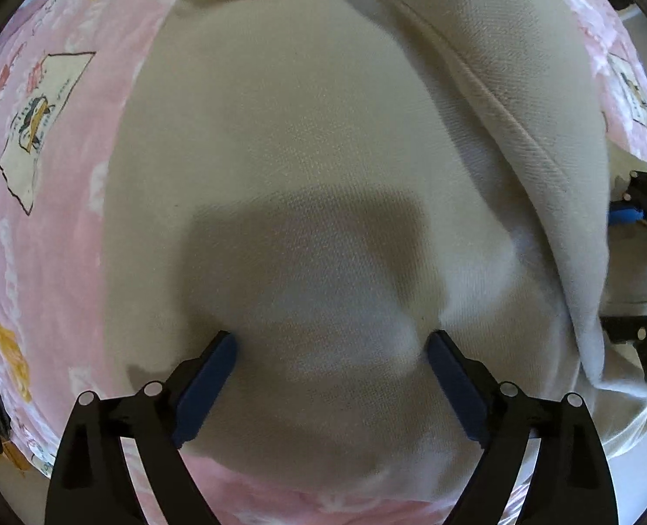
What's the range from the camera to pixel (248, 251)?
11.5 centimetres

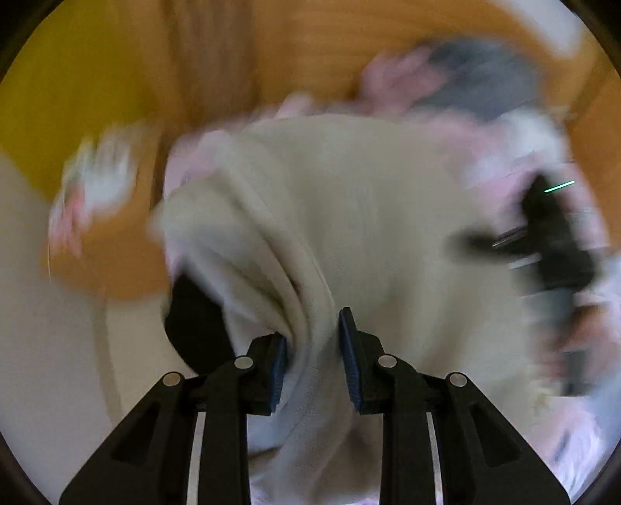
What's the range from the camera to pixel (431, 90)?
41.4 centimetres

